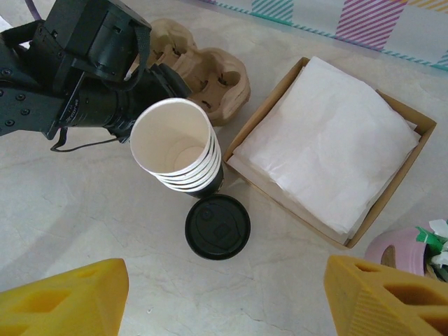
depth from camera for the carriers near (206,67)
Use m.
Roughly 0.452 metres.
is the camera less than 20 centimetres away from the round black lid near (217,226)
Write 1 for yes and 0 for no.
0
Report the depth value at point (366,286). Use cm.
Roughly 6.8 centimetres.
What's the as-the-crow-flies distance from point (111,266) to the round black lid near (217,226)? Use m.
Roughly 0.282 metres.
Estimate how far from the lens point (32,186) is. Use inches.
Roughly 20.2 inches.
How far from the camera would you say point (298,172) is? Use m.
Roughly 0.379 metres.
